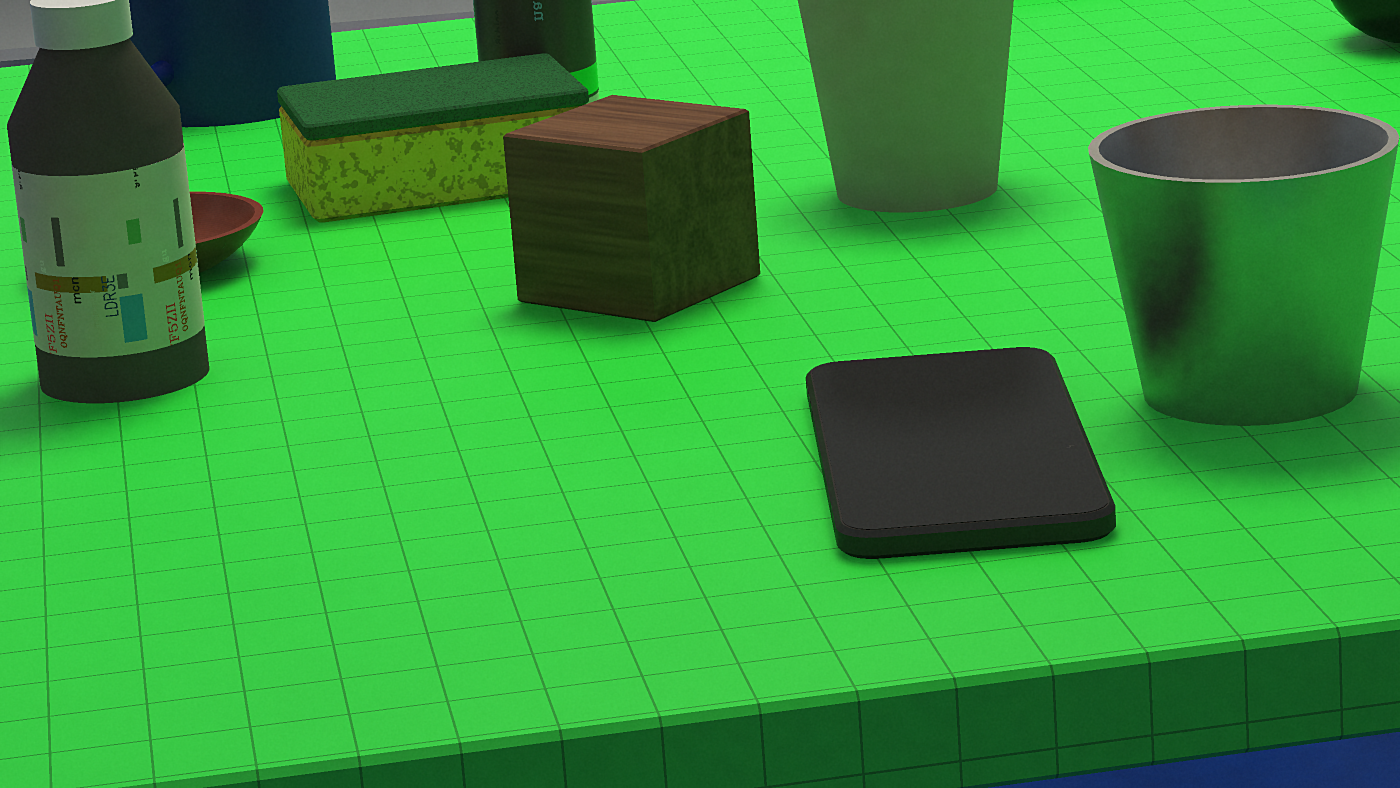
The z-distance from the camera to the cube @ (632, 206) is 49.0 in.
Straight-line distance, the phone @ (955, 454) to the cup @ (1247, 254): 3.9 in.
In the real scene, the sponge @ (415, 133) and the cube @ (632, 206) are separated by 7.0 in, point to point.
